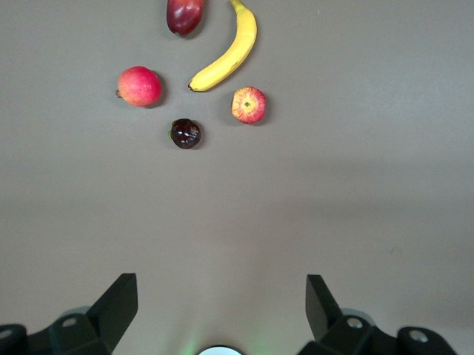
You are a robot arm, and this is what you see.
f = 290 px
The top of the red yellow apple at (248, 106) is 6.4 cm above the tabletop.
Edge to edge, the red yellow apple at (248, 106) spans 6.3 cm.
